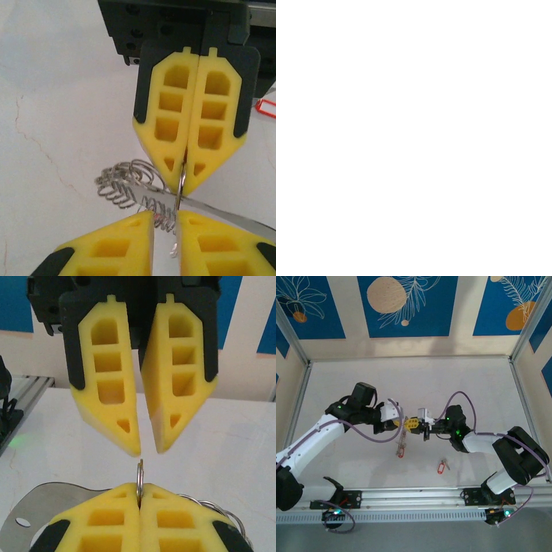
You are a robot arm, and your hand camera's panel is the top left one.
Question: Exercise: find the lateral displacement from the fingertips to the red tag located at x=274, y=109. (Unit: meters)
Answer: For the red tag located at x=274, y=109: 0.155 m right.

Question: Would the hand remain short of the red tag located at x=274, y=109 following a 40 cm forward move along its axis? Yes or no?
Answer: no

